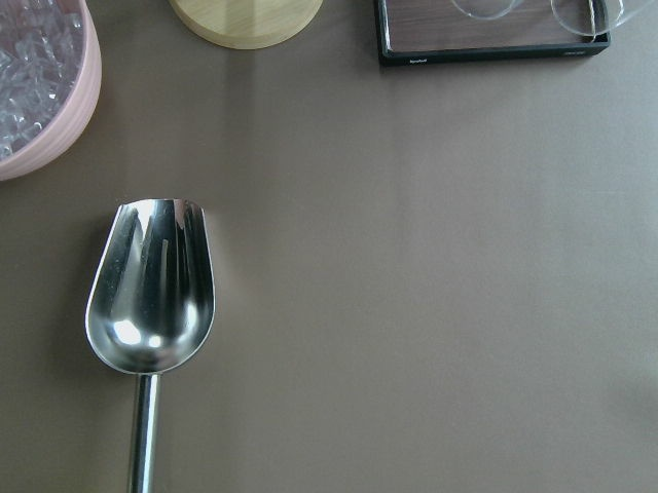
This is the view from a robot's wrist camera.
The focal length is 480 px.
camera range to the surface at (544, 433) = 411 millimeters
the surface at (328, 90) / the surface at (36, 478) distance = 412 millimeters
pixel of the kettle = Not in the image
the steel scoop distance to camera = 388 millimeters
